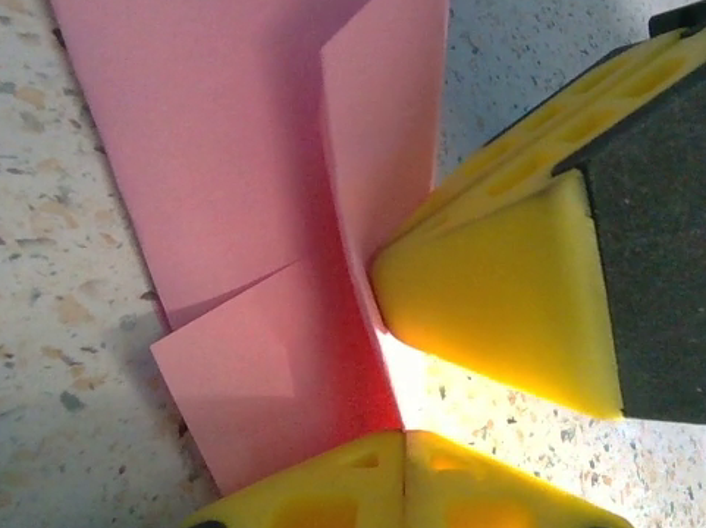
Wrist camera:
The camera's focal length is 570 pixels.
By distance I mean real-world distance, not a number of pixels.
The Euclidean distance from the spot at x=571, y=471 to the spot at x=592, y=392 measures 73 millimetres.
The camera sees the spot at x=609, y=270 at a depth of 70 millimetres.
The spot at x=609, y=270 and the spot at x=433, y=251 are 25 millimetres apart.
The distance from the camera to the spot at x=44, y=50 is 86 millimetres.
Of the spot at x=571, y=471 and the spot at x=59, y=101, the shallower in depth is the spot at x=59, y=101.
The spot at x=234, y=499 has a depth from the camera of 71 millimetres.
